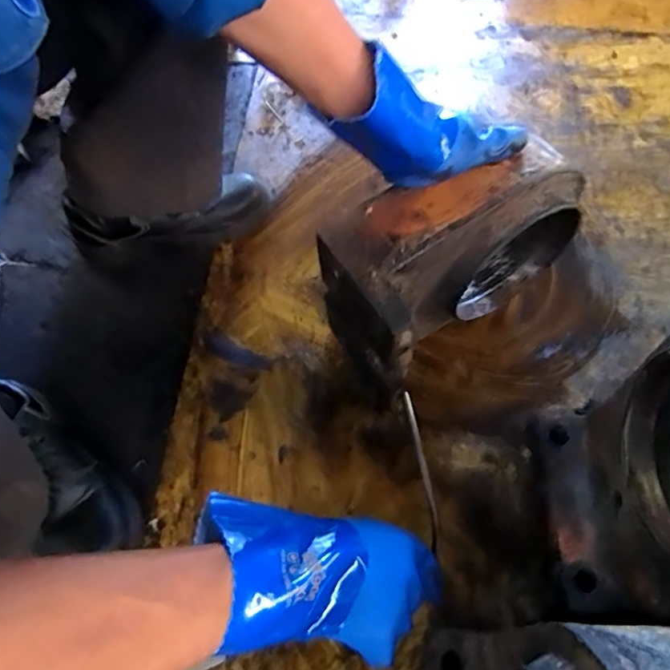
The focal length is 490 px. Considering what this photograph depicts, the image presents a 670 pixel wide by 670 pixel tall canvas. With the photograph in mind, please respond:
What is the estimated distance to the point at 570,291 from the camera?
69.6 cm

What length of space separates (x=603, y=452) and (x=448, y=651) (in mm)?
261

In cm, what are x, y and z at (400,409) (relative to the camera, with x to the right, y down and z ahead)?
(8.1, 9.3, 60.1)

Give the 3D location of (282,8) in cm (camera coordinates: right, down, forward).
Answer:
(-3.8, -23.5, 36.1)

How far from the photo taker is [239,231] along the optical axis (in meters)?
0.745

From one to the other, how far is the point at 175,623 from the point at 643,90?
114.4 centimetres

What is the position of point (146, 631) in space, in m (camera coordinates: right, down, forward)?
(-0.094, 0.148, 0.242)

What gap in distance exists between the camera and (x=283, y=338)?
0.659 m

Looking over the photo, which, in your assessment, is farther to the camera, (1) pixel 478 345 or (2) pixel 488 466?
(1) pixel 478 345

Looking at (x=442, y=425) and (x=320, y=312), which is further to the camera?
(x=320, y=312)

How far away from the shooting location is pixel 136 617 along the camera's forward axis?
242 mm

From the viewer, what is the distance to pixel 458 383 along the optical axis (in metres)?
0.618

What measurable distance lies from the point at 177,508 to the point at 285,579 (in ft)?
0.902

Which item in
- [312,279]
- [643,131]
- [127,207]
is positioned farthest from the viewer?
[643,131]

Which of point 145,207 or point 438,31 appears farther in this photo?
point 438,31

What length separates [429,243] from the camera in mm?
460

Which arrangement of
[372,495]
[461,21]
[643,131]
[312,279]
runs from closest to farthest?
[372,495] → [312,279] → [643,131] → [461,21]

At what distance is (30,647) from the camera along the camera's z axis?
19.7 centimetres

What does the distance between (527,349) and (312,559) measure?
435 millimetres

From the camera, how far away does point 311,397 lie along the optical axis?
2.014 ft

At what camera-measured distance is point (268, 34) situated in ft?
1.223

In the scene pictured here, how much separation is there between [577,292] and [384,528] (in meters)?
0.487

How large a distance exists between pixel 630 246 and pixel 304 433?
0.575 metres
